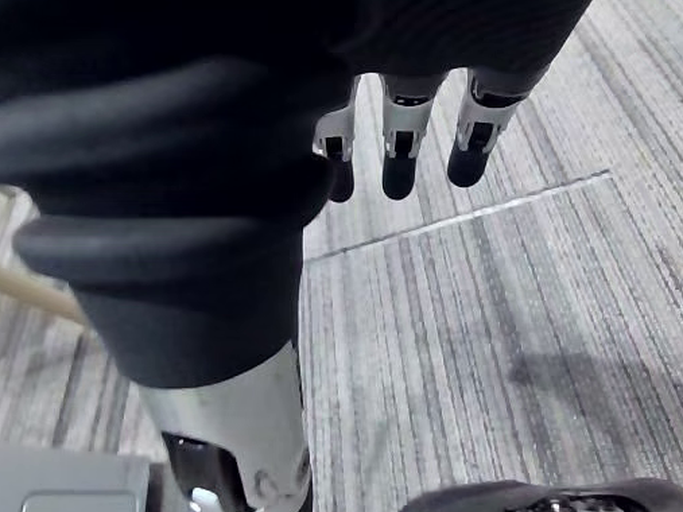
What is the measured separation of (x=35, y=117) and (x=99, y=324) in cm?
3.1

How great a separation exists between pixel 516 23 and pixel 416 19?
0.059ft

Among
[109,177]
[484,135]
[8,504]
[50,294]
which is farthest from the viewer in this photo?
[50,294]

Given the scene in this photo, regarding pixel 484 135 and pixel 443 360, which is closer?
pixel 484 135

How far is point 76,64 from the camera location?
0.140 feet

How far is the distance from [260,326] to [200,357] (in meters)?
0.010

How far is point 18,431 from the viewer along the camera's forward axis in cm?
47.8

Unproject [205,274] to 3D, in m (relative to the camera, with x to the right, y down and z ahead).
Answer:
(-0.018, 0.002, 0.053)

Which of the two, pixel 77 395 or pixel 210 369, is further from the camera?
pixel 77 395

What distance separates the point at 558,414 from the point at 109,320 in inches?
11.82

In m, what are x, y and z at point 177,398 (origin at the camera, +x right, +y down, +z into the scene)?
(-0.027, 0.023, 0.066)

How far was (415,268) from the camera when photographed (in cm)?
36.9

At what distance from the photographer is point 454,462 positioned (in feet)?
0.942

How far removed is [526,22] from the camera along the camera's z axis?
0.066 meters

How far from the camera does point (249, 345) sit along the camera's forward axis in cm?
6.5

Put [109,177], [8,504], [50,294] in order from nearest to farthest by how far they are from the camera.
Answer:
[109,177], [8,504], [50,294]

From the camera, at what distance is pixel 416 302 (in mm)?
354

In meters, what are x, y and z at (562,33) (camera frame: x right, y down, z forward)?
(0.039, -0.040, 0.073)

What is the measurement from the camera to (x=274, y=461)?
0.078m

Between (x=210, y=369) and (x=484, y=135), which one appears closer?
(x=210, y=369)

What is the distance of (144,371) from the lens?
0.210 ft

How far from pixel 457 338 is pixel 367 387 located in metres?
0.084

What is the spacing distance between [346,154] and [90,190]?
0.105 m
